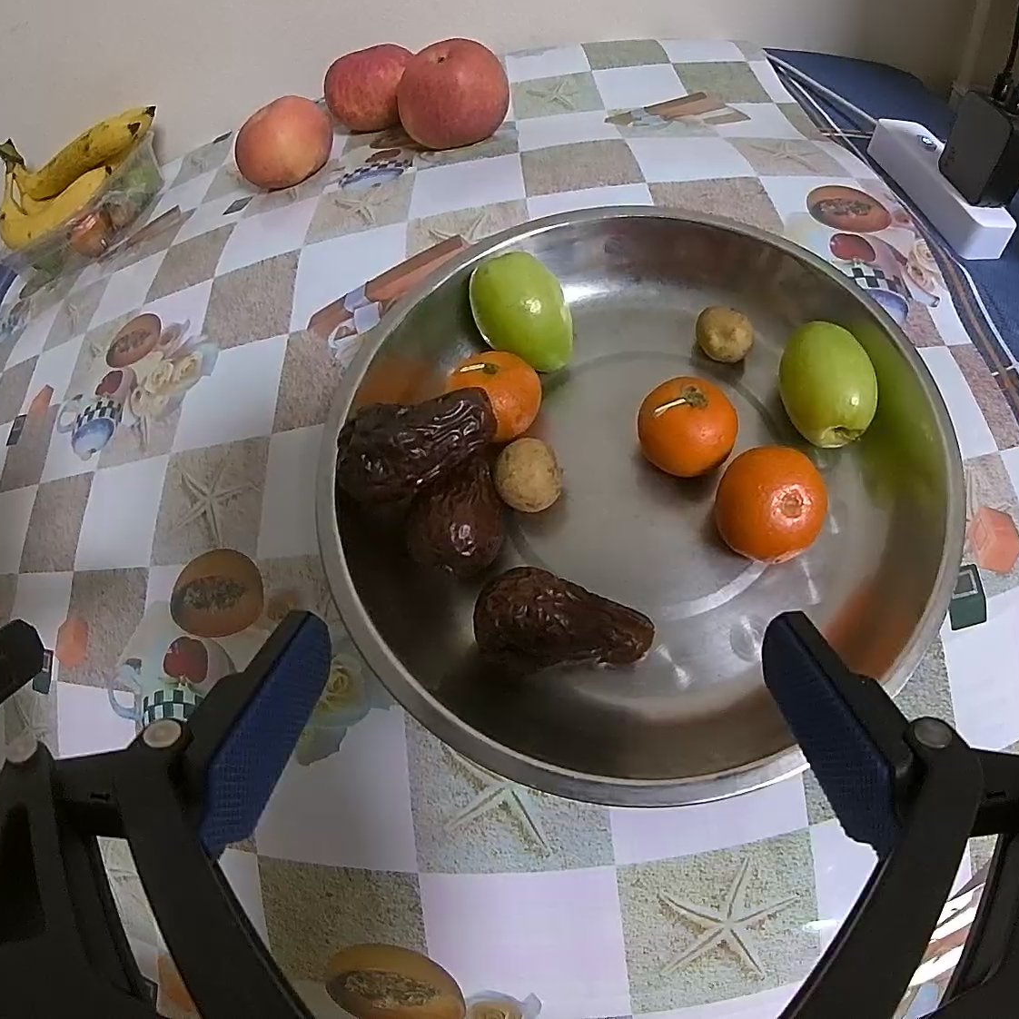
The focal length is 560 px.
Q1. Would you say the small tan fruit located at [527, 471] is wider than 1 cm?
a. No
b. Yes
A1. b

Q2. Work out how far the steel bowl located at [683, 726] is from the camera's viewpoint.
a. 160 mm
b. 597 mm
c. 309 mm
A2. a

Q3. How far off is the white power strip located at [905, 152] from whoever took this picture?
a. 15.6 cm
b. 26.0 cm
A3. b

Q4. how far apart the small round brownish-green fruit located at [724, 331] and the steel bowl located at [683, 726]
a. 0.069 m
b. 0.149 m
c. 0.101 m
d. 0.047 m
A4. b

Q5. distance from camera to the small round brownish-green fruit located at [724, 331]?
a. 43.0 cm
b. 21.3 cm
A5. b

